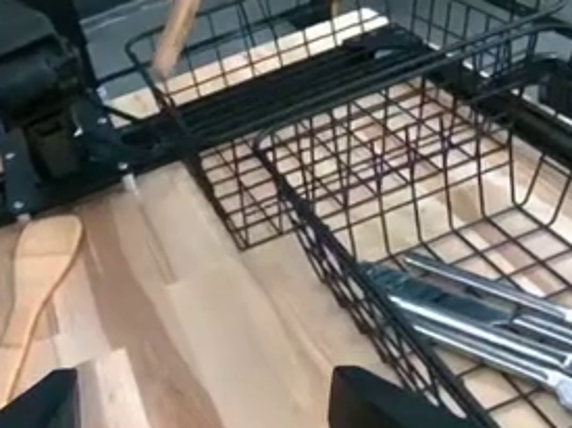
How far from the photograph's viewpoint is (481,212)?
537 millimetres

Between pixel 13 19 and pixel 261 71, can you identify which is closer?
pixel 13 19

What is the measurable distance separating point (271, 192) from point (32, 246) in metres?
0.222

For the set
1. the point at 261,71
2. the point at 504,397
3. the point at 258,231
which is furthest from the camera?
the point at 261,71

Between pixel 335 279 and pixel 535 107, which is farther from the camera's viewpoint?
pixel 535 107

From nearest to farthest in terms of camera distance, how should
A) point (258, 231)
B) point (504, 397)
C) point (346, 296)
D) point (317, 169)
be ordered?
1. point (504, 397)
2. point (346, 296)
3. point (258, 231)
4. point (317, 169)

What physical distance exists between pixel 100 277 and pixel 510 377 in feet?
1.022

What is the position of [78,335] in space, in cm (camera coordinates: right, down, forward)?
(-15.8, 9.2, 49.0)

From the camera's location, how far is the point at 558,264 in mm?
483

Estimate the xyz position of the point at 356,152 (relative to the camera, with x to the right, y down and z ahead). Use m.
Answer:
(0.059, -0.053, 0.628)

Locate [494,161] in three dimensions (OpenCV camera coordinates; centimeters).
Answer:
(16.1, -4.0, 58.7)

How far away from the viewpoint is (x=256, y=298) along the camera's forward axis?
497mm

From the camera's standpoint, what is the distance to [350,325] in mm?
465

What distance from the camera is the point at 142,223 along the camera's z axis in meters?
0.595

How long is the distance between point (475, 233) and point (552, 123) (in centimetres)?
13.2

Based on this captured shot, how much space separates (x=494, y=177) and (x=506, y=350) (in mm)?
185

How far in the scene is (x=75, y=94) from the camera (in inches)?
23.52

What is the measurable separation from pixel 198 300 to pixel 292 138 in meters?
0.217

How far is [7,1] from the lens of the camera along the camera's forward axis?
58.5 cm

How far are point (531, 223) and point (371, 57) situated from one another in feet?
0.955

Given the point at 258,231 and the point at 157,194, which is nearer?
the point at 258,231

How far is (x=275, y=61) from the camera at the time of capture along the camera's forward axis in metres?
0.794

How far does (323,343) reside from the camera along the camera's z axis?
0.454 meters
